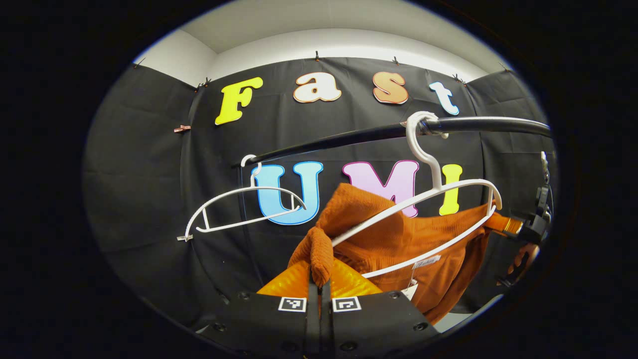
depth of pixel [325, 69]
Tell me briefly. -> Roughly 26.5 inches from the viewpoint.
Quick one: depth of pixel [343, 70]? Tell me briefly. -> Close to 26.3 inches.
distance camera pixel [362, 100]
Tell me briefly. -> 26.3 inches.
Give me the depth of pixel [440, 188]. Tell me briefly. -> Close to 5.0 inches.
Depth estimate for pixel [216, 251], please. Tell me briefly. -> I'd say 29.1 inches.
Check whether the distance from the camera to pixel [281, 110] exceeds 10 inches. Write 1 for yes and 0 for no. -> 1
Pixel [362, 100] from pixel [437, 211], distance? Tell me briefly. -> About 28.7 inches.
